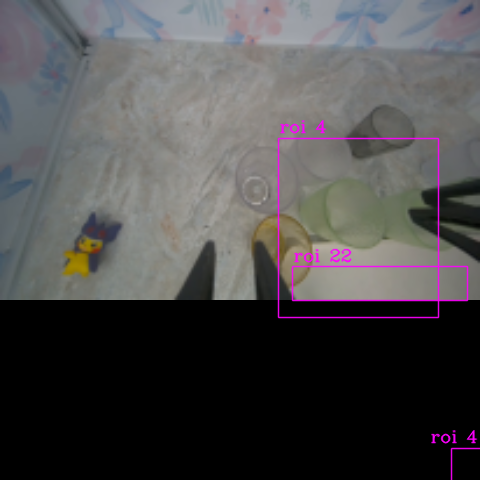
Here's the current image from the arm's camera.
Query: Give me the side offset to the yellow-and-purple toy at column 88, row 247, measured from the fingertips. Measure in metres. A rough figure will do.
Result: 0.20 m left
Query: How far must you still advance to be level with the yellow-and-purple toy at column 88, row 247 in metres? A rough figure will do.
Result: about 0.09 m
